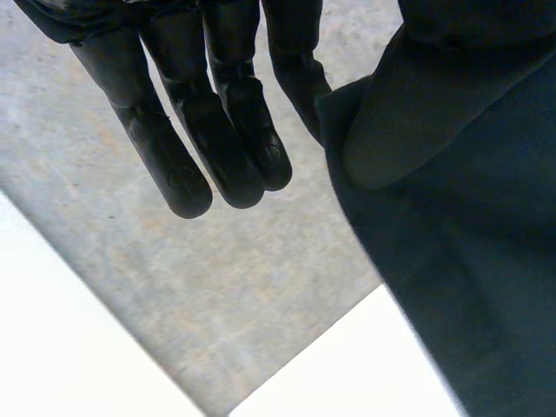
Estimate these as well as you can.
**Question:** How far away does the surface at [234, 364] sit from the point where this was shot, in mm? Return JSON.
**Answer:** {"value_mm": 721}

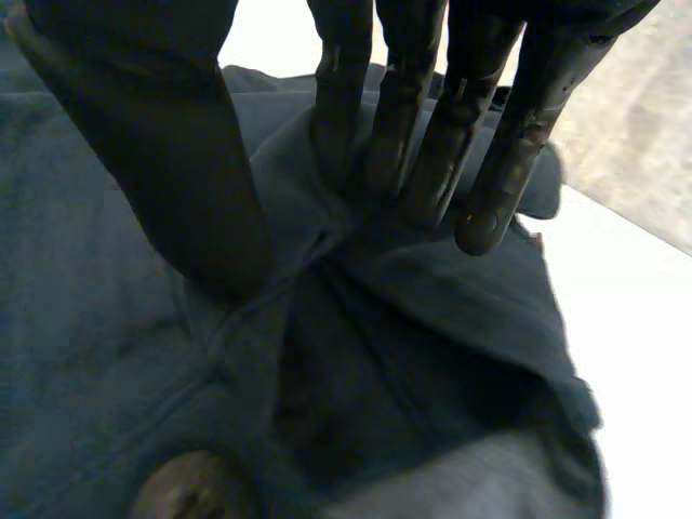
**Question:** How far away does the surface at [608, 95] sit from the point where this was shot, in mm? Return JSON.
**Answer:** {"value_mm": 539}

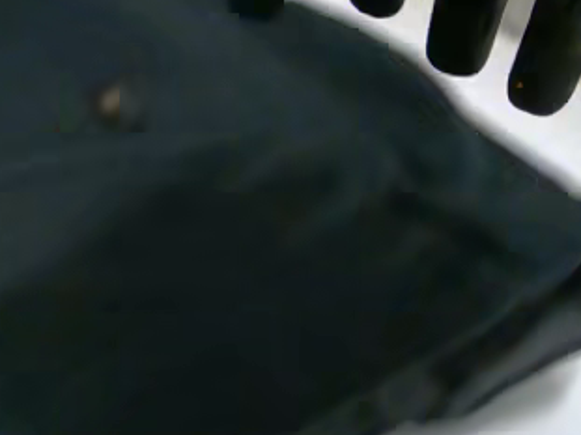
**Question:** How far away does the surface at [402, 36] sit from the point where this was shot, in mm? Return JSON.
**Answer:** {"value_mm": 565}

